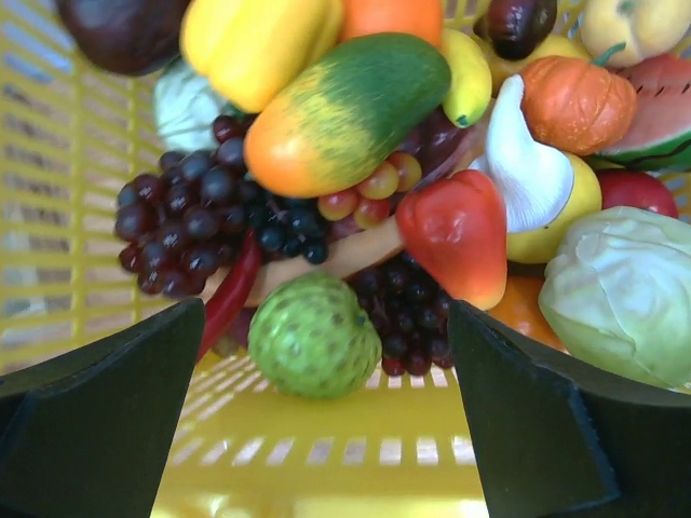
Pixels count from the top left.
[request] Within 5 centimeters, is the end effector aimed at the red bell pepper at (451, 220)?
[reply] Nope
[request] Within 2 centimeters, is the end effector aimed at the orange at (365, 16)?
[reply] Nope
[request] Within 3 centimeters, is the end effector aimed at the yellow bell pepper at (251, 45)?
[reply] Nope
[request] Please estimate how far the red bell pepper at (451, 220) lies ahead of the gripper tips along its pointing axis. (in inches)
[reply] About 3.0 inches
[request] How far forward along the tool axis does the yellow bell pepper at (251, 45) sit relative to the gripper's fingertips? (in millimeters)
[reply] About 144 millimeters
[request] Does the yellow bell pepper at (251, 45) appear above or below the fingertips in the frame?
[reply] Above
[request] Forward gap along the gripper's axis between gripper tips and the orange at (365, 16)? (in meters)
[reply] About 0.185 meters
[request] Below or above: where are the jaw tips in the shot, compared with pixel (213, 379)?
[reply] Above
